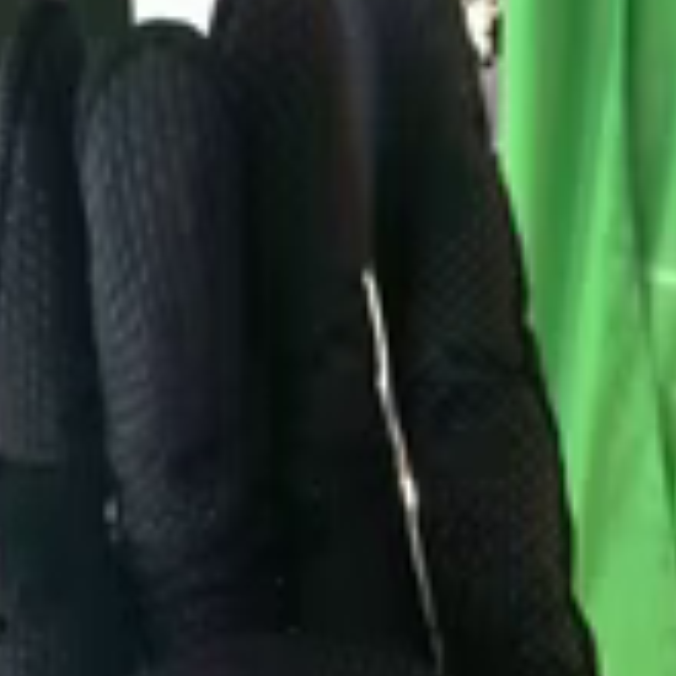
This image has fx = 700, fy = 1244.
What's the depth of the point at (660, 556) in this frame? In m, please. Number only.
1.42
What's the depth of the point at (574, 169) in this frame? In m, please. Number only.
1.44
What's the depth of the point at (593, 236) in this frame? In m, please. Number only.
1.43
What's the depth of the point at (636, 3) in this frame? In m, please. Number only.
1.36
What's the depth of the point at (586, 76) in this frame? In m, please. Number only.
1.42
What's the depth of the point at (636, 550) in this frame? In m, please. Number only.
1.44
